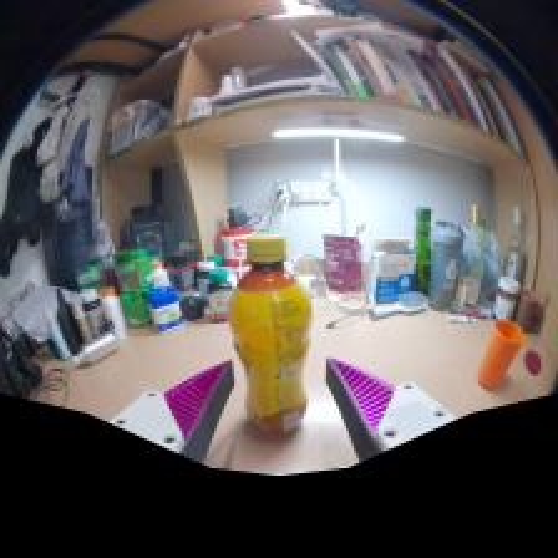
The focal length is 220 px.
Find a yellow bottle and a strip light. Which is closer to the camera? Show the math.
Yellow bottle: pixel (270, 317), depth ≈ 14.6 cm
Strip light: pixel (292, 133), depth ≈ 42.4 cm
Depths: 14.6 < 42.4
Closer to the camera: yellow bottle
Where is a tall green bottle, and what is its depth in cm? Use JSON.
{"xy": [422, 215], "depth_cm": 47.3}
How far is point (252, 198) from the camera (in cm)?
75.6
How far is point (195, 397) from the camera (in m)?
0.098
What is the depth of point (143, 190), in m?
0.717
